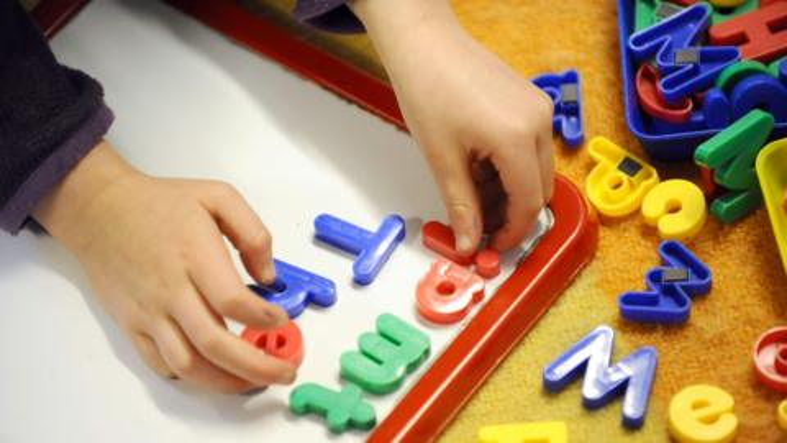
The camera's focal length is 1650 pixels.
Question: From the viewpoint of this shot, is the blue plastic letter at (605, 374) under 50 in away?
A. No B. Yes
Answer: B. Yes

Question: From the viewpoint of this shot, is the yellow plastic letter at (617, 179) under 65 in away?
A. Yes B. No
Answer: A. Yes

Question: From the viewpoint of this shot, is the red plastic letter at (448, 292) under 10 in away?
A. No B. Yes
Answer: A. No

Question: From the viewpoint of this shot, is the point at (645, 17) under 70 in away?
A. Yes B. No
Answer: A. Yes

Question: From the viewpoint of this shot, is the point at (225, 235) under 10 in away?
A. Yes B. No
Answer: B. No

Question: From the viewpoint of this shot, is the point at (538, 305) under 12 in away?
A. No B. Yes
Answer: A. No

